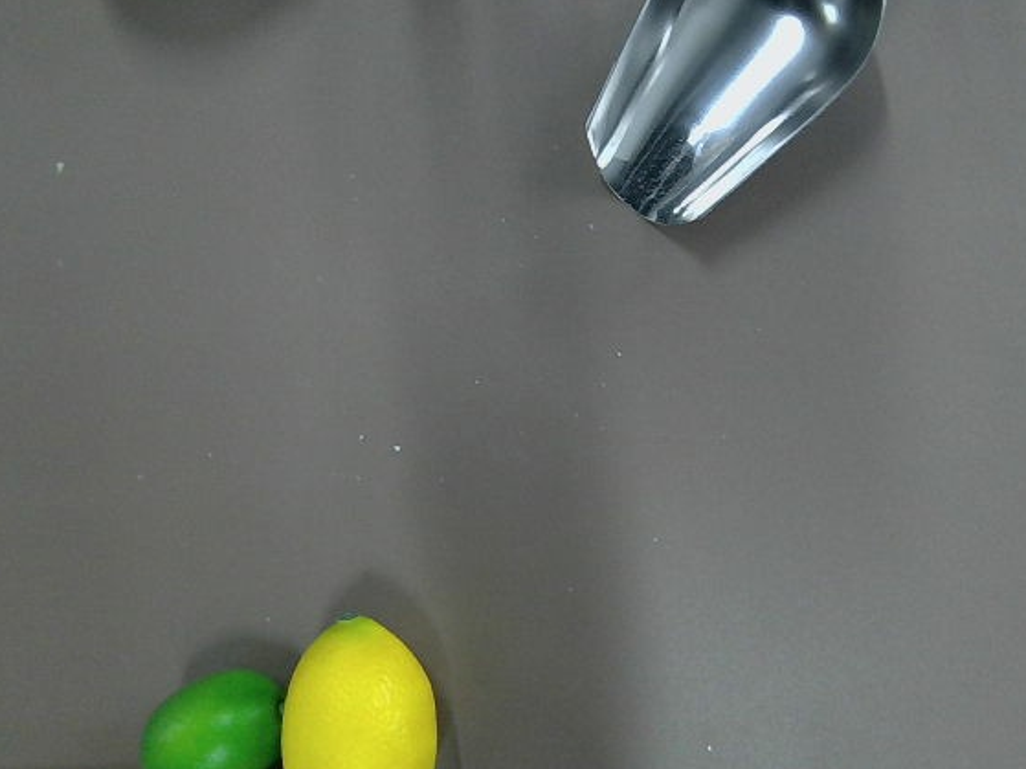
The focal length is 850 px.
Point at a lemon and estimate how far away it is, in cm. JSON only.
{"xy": [360, 702], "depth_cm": 35.6}
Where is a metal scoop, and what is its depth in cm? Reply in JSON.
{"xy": [755, 30], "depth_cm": 38.0}
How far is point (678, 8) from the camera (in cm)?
38.2
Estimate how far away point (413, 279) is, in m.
0.42
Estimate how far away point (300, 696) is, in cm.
36.3
